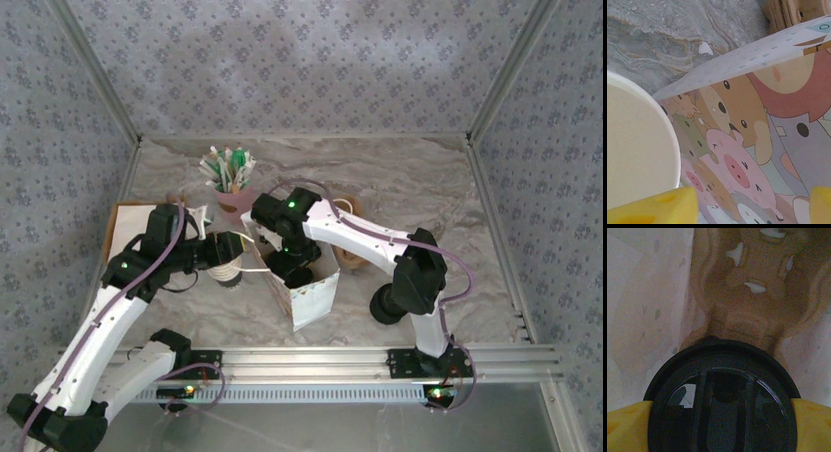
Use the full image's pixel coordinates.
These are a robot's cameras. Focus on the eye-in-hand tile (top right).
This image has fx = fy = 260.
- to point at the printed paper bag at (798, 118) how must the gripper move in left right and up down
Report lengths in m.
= right 0.02, up 0.02
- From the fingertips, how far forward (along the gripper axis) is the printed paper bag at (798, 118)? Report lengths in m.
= 0.03
